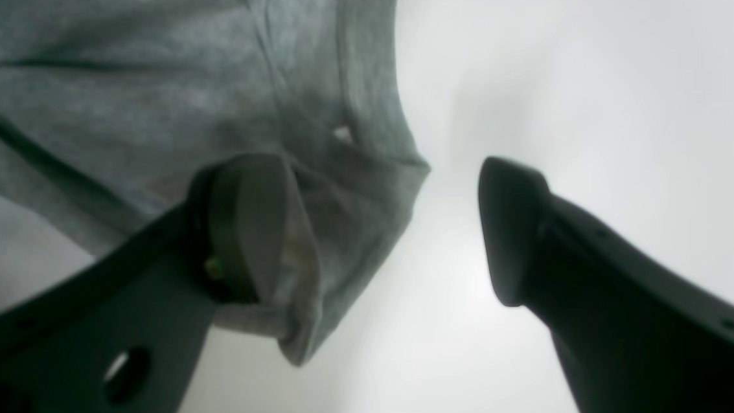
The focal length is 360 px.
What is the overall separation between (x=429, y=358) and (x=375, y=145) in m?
0.123

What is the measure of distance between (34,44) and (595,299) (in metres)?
0.180

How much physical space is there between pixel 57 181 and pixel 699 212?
31.9 centimetres

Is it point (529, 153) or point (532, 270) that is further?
point (529, 153)

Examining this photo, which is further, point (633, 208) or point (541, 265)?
point (633, 208)

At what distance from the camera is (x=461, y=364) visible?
0.196 m

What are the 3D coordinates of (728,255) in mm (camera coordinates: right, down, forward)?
(223, 30, 208)

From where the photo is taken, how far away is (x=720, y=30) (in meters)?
0.194

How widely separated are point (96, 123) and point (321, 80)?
0.263 ft

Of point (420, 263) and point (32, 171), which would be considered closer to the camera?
point (32, 171)

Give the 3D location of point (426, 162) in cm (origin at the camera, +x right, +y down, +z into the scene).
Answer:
(2.9, -2.2, 17.3)

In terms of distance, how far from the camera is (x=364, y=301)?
0.617 feet

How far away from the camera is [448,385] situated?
19.6 cm

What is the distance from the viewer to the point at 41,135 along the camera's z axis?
12.5cm

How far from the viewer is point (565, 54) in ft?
0.610

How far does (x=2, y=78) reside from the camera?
0.397 feet

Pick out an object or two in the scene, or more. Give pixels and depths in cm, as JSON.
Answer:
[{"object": "T-shirt", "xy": [160, 81], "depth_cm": 13.0}]

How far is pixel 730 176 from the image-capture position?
0.204 metres
